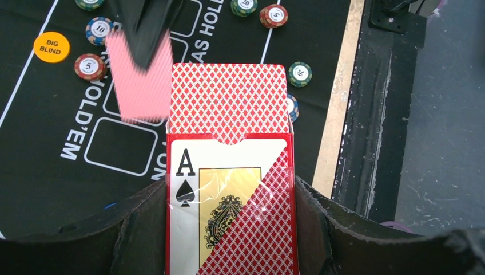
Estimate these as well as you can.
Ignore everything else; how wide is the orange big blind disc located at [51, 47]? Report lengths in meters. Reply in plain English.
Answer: The true width of the orange big blind disc located at [51, 47] is 0.053 m.
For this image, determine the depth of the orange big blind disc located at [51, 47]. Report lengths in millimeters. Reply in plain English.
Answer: The estimated depth of the orange big blind disc located at [51, 47] from the camera is 375 mm.
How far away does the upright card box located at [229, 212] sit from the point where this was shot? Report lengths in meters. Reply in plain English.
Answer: The camera sees the upright card box located at [229, 212] at a depth of 0.116 m.
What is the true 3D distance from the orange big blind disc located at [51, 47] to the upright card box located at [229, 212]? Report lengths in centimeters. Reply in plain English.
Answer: Taking depth into account, the orange big blind disc located at [51, 47] and the upright card box located at [229, 212] are 42.8 cm apart.
